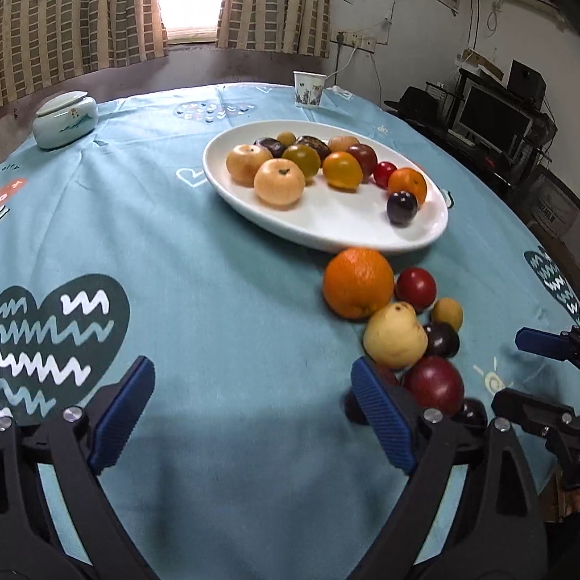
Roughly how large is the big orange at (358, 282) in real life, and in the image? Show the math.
Real size ≈ 4.4 cm
Edge pixels: (358, 247), (358, 320)
Size in the image = 320 − 247 = 73 px
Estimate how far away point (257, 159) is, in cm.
23.3
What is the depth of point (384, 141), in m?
0.389
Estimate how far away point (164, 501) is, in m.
0.096
